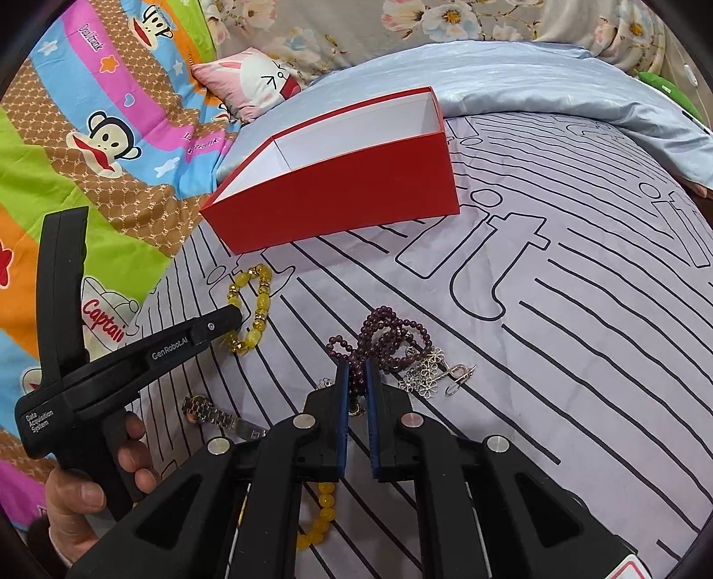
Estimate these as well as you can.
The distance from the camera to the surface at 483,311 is 14 cm.
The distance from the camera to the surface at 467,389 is 12 cm.
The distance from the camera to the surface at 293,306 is 19 cm.
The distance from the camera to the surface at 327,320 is 17 cm.
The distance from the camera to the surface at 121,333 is 28 cm.
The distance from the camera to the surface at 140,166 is 40 cm.
